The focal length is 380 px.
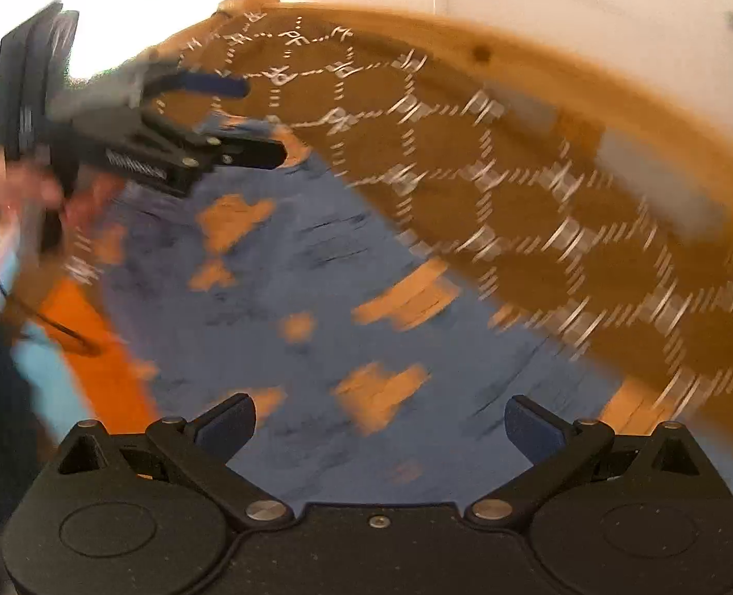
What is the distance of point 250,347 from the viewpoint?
323 millimetres

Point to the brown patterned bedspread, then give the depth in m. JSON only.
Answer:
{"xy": [557, 219], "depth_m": 0.294}

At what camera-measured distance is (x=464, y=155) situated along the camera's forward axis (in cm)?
33.2

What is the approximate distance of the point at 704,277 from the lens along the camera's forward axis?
214mm

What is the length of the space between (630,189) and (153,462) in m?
0.38

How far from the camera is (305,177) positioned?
36.6cm

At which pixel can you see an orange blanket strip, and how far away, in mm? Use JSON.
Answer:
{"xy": [106, 355], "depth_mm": 337}

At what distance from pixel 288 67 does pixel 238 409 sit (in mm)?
403

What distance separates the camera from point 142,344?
0.34 meters

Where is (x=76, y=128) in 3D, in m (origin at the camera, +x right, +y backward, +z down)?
(-0.178, -0.170, -0.104)

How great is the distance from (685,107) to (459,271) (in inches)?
9.62

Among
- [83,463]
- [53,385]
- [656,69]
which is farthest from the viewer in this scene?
[53,385]

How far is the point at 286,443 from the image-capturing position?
0.28 metres

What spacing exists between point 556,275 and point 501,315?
5.6 centimetres

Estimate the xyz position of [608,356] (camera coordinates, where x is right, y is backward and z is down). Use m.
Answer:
(0.172, -0.235, 0.041)

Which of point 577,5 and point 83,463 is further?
point 577,5

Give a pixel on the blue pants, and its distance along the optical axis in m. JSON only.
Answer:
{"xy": [314, 311], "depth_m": 0.318}

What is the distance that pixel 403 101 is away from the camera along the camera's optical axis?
349 millimetres

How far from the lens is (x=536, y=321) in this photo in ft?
0.88

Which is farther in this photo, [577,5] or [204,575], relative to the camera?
[577,5]
